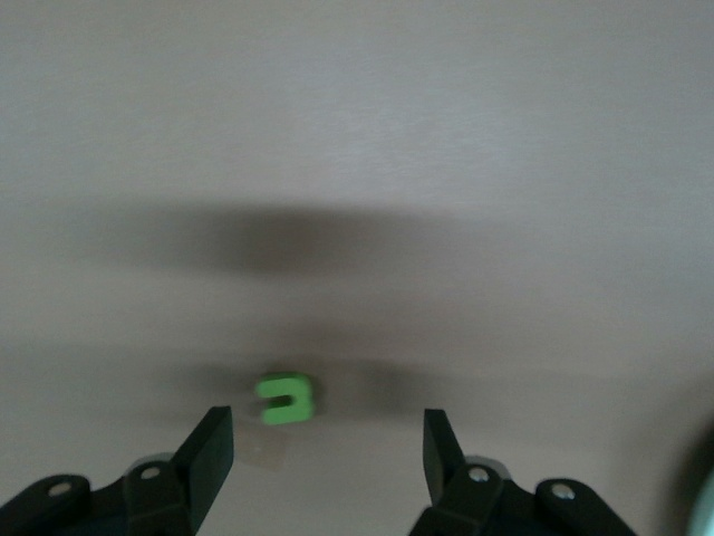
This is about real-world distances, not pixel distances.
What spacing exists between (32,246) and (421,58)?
0.199 m

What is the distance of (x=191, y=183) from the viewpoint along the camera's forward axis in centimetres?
19.7

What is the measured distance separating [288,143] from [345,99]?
3.2cm

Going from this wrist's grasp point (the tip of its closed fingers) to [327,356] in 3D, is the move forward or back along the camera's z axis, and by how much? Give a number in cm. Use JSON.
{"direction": "forward", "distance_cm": 4.9}

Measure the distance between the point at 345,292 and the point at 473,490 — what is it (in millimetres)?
117

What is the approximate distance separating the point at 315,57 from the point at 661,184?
0.170 m

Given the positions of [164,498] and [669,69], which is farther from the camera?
[669,69]

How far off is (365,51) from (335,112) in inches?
1.13

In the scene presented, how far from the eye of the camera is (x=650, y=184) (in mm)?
200

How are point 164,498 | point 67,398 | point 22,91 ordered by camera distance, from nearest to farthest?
point 164,498, point 22,91, point 67,398

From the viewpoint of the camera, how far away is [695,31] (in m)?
0.189

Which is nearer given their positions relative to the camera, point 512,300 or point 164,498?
point 164,498

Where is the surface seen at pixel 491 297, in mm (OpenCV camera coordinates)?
(64, 13, 209)

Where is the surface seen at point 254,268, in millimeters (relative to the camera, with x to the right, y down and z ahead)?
(-50, -1, 205)

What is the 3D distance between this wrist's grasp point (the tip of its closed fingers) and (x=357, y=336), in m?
0.056

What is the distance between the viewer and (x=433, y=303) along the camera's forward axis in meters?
0.209

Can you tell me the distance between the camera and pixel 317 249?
0.203m

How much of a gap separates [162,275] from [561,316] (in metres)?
0.194

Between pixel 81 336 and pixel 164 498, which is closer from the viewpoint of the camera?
pixel 164 498

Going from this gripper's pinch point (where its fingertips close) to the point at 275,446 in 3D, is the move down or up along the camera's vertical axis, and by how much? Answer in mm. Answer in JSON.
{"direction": "down", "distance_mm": 31}

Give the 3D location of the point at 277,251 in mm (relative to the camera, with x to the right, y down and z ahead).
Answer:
(-39, -8, 203)

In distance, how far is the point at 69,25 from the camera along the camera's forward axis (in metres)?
0.185

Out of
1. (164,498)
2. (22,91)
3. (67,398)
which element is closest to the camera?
(164,498)

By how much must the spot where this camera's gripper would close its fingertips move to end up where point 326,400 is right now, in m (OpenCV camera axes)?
(-0.006, 0.006, 0.054)

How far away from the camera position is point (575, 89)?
192mm

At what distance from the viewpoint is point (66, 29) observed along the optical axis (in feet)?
0.607

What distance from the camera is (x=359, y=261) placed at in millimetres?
205
